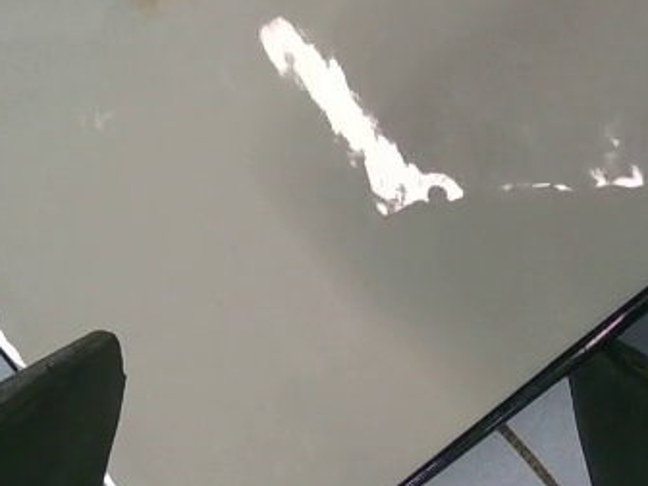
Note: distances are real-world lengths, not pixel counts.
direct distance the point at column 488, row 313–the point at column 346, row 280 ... 36 mm
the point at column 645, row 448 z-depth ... 109 mm
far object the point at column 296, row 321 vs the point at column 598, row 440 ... the point at column 296, row 321
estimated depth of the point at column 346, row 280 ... 179 mm
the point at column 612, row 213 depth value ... 140 mm
